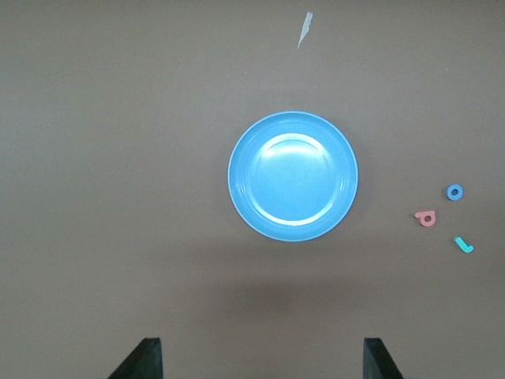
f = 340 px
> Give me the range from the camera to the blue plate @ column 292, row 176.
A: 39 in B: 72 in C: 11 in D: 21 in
D: 21 in
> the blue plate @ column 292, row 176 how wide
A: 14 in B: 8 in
B: 8 in
